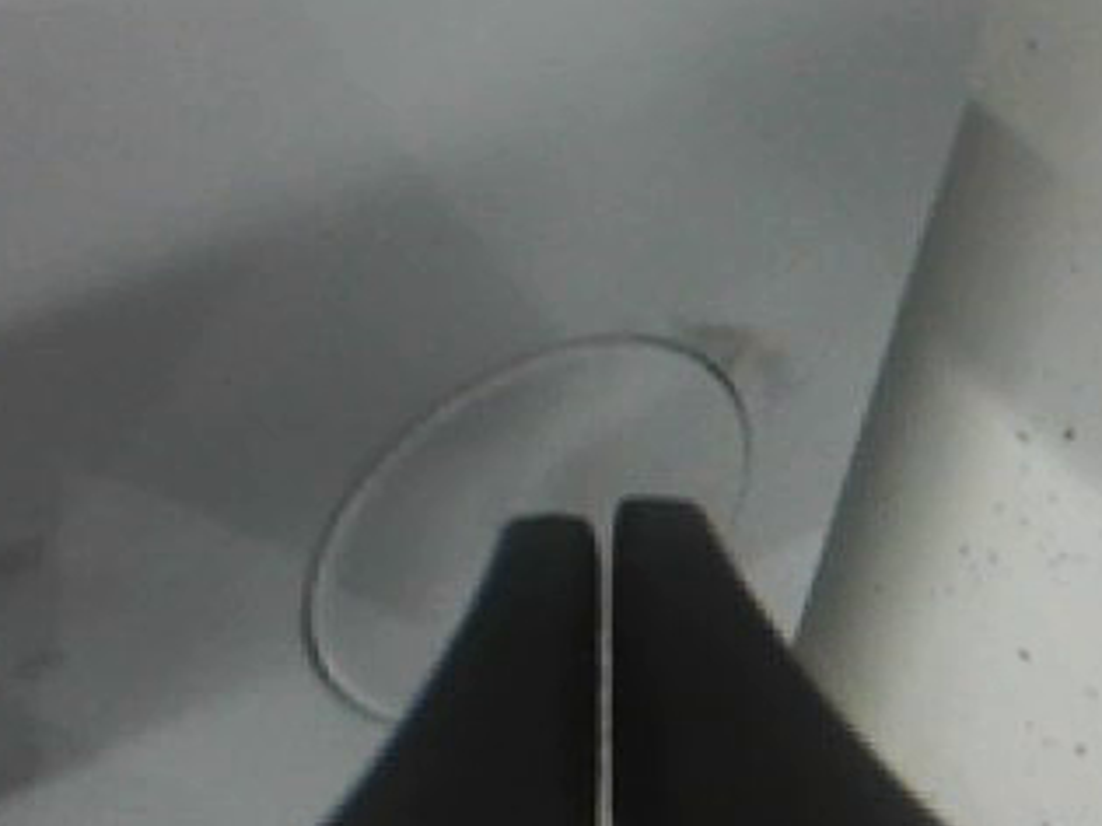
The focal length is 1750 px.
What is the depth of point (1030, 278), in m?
0.14
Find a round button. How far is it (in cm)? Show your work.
Pixel: (578, 428)
Edge pixels: (310, 624), (722, 378)
Apparent size = √((722 − 310)² + (624 − 378)²) = 480 px
Physical size ≈ 3.1 cm
Distance from the camera = focal length × physical size ÷ apparent size = 1750 × 3.1 ÷ 480 = 11.3 cm
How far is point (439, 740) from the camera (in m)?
0.09
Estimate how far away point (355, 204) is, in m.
0.10
